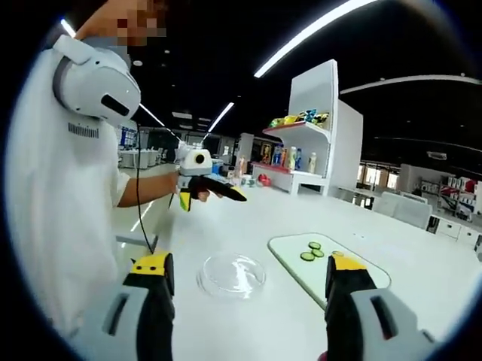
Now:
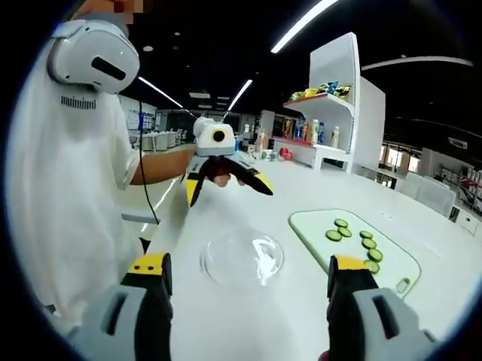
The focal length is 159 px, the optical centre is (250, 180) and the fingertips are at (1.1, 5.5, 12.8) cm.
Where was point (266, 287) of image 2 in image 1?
[250, 301]
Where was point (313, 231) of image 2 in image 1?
[290, 253]
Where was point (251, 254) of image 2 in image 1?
[237, 273]
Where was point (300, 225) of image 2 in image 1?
[277, 248]
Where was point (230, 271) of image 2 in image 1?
[220, 286]
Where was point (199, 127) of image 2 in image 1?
[183, 153]
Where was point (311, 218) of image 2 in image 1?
[288, 242]
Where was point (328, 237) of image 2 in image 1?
[303, 258]
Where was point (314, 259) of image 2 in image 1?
[291, 277]
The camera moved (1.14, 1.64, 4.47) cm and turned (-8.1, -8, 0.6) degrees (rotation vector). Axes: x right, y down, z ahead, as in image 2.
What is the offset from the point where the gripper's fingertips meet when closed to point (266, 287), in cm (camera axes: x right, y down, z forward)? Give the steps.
In image 1: (250, 301)
Lens distortion: too large to triangulate
Depth ≈ 15.3 cm
Right of the camera ≈ 1.8 cm
Down from the camera ≈ 12.4 cm
From the fingertips = (right, down, depth) - fingertips = (1.8, 12.4, 15.3) - (1.1, 5.5, 12.8) = (0.7, 6.9, 2.5) cm
Between the fingers? no
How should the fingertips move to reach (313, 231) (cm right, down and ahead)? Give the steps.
In image 1: (290, 253)
Lens distortion: small
With the camera's turn undone = (290, 253) rotated by (8.1, 8, -0.6) degrees = (312, 229)
Shift in y = 229 - 231 = -2 px, too small to triangulate
Depth ≈ 26.9 cm
Right of the camera ≈ 11.6 cm
Down from the camera ≈ 9.4 cm
From the fingertips = (right, down, depth) - fingertips = (11.6, 9.4, 26.9) - (1.1, 5.5, 12.8) = (10.5, 3.9, 14.1) cm
Between the fingers? no
